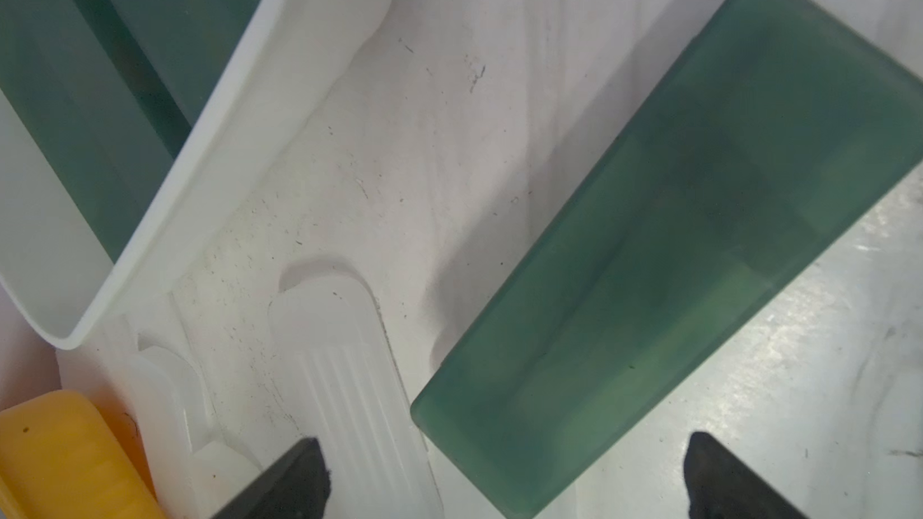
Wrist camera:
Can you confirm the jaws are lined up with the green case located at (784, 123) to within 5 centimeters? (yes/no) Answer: no
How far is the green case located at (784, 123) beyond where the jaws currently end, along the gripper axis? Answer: 2.0 inches in the pointing direction.
